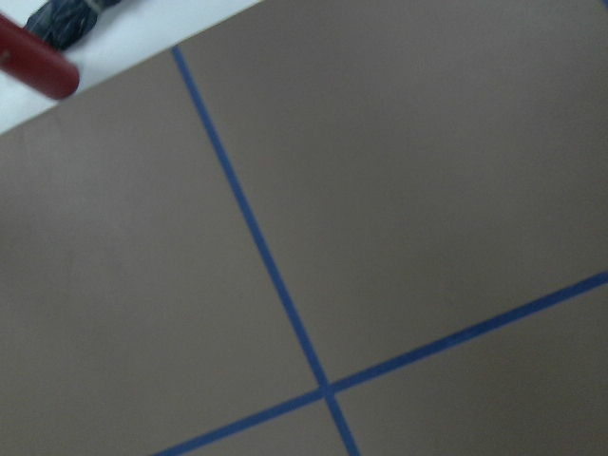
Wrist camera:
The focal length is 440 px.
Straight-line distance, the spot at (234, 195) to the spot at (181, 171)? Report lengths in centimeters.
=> 5.8 cm
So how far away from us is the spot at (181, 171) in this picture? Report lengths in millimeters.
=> 424 mm
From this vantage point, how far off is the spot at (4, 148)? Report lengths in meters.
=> 0.454 m
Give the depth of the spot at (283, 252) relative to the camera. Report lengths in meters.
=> 0.402 m
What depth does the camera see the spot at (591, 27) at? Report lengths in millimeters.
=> 381 mm
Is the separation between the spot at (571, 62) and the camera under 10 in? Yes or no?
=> No
